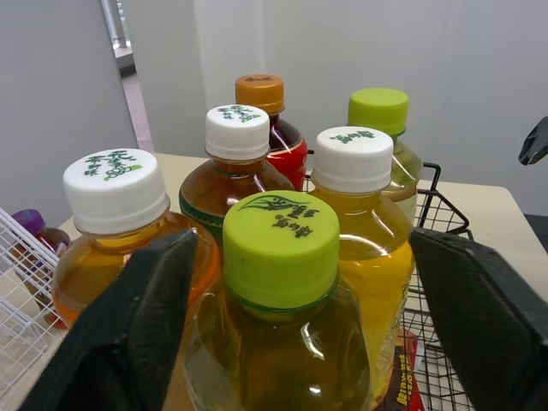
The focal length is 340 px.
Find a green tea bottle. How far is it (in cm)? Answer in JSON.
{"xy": [276, 340], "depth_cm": 9.5}
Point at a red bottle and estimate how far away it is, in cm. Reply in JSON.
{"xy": [259, 90], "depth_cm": 19.4}
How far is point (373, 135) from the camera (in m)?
0.147
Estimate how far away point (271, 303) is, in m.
0.084
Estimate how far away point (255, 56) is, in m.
0.878
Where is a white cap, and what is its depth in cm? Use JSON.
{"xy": [115, 187], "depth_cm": 11.1}
